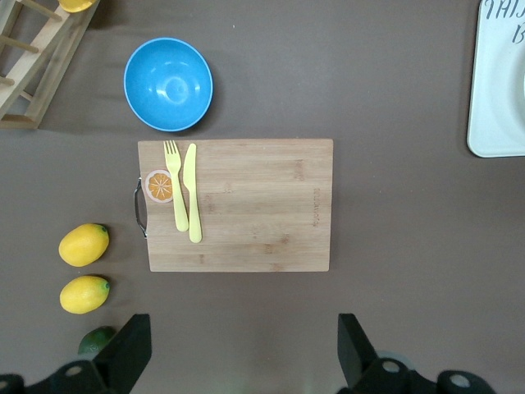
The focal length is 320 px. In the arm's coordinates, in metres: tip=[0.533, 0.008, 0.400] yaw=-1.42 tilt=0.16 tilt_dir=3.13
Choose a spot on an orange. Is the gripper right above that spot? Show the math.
Orange: pixel (159, 192)
Going straight down, the gripper lands at: (265, 180)
Gap right in the image: about -0.182 m
Gap up in the image: about -0.019 m
Image right, in the arm's axes = (cos(yaw), sin(yaw)) = (cos(-1.42), sin(-1.42)) = (0.150, -0.989)
Image up, in the arm's axes = (-sin(yaw), cos(yaw)) = (0.989, 0.150)
Move = gap right * image right + gap up * image up = -0.182 * (0.150, -0.989) + (-0.019) * (0.989, 0.150) = (-0.046, 0.177) m
Goal = tip + move = (0.533, 0.008) + (-0.046, 0.177) = (0.487, 0.185) m
Length of the move = sqrt((-0.046)^2 + 0.177^2) = 0.183 m
Lined up (within 0.02 m)? 0.183 >= 0.02, so no
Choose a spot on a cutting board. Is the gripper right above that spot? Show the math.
Cutting board: pixel (265, 189)
Going straight down, the gripper lands at: (265, 180)
Gap right in the image: about 0.001 m
Gap up in the image: about -0.016 m
Image right, in the arm's axes = (cos(yaw), sin(yaw)) = (cos(-1.42), sin(-1.42)) = (0.150, -0.989)
Image up, in the arm's axes = (-sin(yaw), cos(yaw)) = (0.989, 0.150)
Move = gap right * image right + gap up * image up = 0.001 * (0.150, -0.989) + (-0.016) * (0.989, 0.150) = (-0.016, -0.003) m
Goal = tip + move = (0.533, 0.008) + (-0.016, -0.003) = (0.517, 0.005) m
Length of the move = sqrt((-0.016)^2 + (-0.003)^2) = 0.016 m
Lined up (within 0.02 m)? 0.016 < 0.02, so yes
